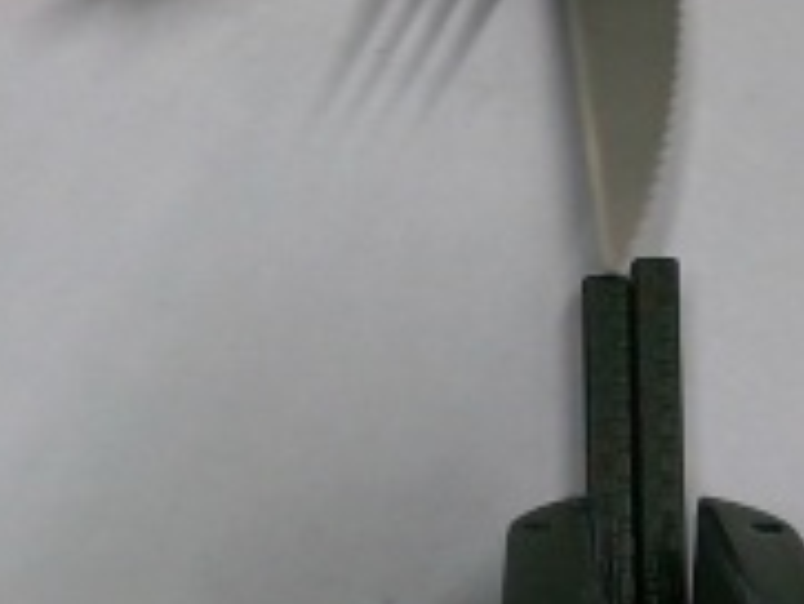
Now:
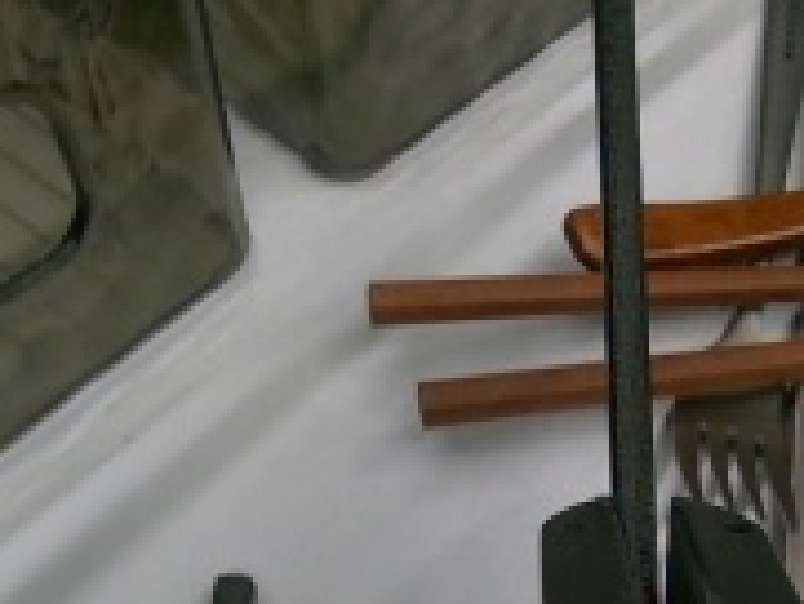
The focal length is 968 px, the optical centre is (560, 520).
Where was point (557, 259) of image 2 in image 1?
out of view
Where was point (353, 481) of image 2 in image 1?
[22, 75]
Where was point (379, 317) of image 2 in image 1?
out of view
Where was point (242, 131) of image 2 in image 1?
out of view
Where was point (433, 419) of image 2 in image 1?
out of view
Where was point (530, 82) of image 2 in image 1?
out of view
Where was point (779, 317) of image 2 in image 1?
out of view
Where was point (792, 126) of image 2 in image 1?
out of view
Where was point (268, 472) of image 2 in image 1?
out of view
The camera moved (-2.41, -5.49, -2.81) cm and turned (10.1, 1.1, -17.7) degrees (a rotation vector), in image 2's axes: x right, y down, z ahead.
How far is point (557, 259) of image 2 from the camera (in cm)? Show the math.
In image 1: out of view, so can't triangulate
Depth by eye ≈ 21.2 cm
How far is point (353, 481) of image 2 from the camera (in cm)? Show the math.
In image 1: (22, 75)
Lens distortion: small
Without the rotation = (22, 75) rotated by (-10.1, -1.1, 17.7) degrees = (165, 131)
Disparity in y = 131 - 481 = -350 px
Pixels from centre = 131 - 520 = -389 px
Depth = (focal length * move down - pixels from centre * move ahead) / disparity = (968 * (-5.49) - (-389) * (-2.81)) / (-350) = (-5314.32 - 1093.09) / (-350) = -6407.41 / (-350) = 18.3 cm
